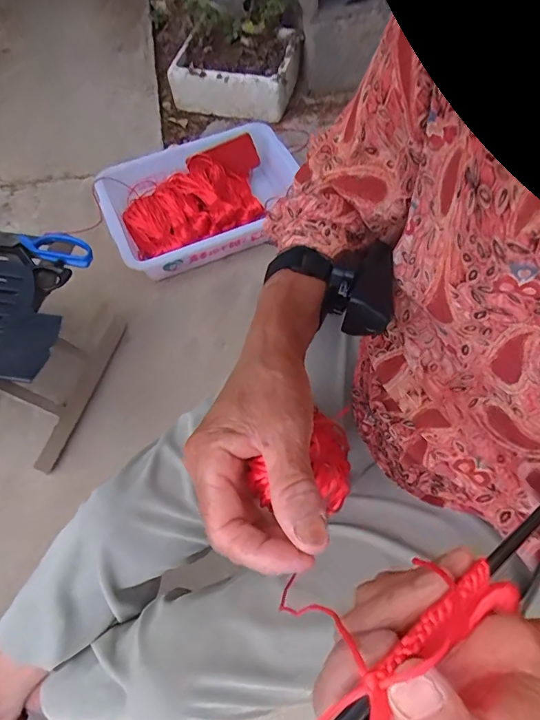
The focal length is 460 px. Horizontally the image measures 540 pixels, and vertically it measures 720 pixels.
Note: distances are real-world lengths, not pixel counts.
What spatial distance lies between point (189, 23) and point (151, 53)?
0.693 ft

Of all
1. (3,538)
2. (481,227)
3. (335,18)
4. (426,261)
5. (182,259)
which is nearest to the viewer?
(481,227)

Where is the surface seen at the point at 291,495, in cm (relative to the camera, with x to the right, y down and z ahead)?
(1.0, 6.4, 22.0)

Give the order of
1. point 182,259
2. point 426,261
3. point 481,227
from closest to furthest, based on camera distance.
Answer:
point 481,227 → point 426,261 → point 182,259

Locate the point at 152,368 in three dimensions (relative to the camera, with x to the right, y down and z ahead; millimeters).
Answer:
(-229, 17, 903)

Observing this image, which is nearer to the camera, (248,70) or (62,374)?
(62,374)

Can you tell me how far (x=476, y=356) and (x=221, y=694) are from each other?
0.30 meters

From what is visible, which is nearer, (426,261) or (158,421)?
(426,261)

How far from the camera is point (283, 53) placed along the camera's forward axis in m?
1.18

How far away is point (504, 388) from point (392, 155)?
177mm

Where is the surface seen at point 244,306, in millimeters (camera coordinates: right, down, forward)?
(-51, -108, 935)

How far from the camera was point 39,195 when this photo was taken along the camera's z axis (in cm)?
113.3

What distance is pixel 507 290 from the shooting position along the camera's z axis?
0.818 feet

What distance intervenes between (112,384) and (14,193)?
61.6 cm

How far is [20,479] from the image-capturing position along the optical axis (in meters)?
0.83

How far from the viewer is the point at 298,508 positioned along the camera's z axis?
8.62 inches

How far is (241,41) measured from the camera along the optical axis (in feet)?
3.92

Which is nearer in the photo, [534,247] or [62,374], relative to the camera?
[534,247]

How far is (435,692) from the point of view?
159 millimetres

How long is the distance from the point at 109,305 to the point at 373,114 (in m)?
0.76

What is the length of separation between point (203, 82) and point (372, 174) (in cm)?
101.0

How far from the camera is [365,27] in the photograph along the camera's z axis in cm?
114.1

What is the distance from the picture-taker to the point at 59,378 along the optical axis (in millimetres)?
842
